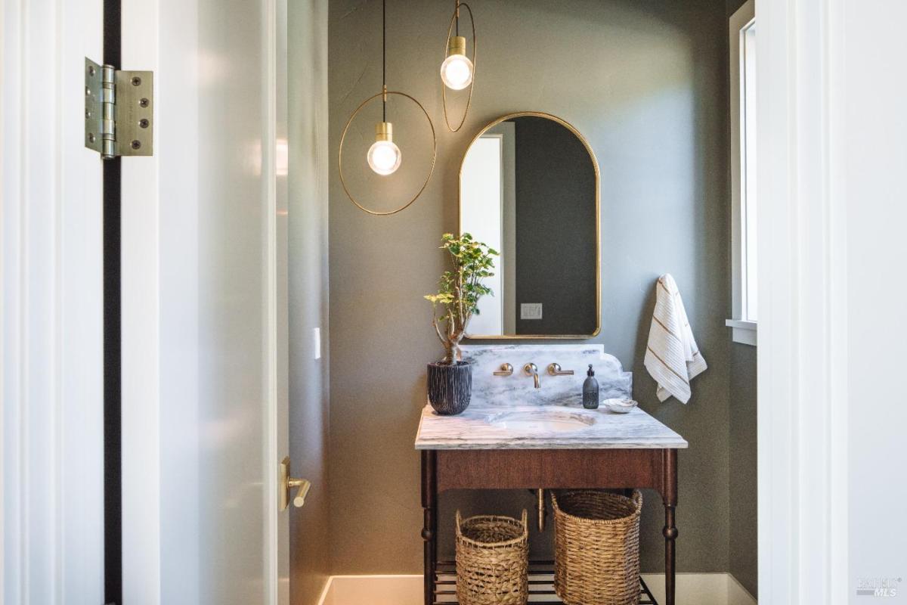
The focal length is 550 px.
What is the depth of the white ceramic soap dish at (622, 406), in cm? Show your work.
Endpoints: (602, 403), (636, 406)
True span ≈ 13.1 cm
Span in the image = √((636 - 602)² + (406 - 403)²) = 34 px
Distance = focal length × true span / span in the image = 550 × 13.1 / 34 = 211.9 cm
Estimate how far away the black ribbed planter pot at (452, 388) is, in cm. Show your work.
Endpoints: (449, 362), (449, 415)
True span ≈ 20.2 cm
Span in the image = 415 - 362 = 53 px
Distance = focal length × true span / span in the image = 550 × 20.2 / 53 = 209.6 cm
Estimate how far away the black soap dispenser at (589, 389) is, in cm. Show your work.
Endpoints: (590, 364), (590, 409)
True span ≈ 18.0 cm
Span in the image = 409 - 364 = 45 px
Distance = focal length × true span / span in the image = 550 × 18.0 / 45 = 220.0 cm
